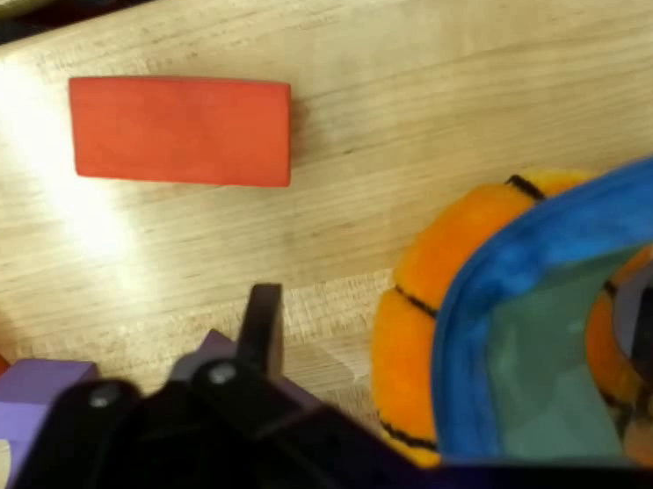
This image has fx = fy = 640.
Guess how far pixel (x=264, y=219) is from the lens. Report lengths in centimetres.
Looks like 27.6 centimeters.
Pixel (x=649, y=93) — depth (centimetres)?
Roughly 24.5 centimeters.
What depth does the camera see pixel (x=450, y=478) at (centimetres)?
Roughly 8.6 centimeters.
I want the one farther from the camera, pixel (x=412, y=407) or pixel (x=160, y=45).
The more distant is pixel (x=160, y=45).
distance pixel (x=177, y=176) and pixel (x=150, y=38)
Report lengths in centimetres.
Around 6.2 centimeters.
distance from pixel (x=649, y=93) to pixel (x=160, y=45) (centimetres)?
It's about 19.2 centimeters.
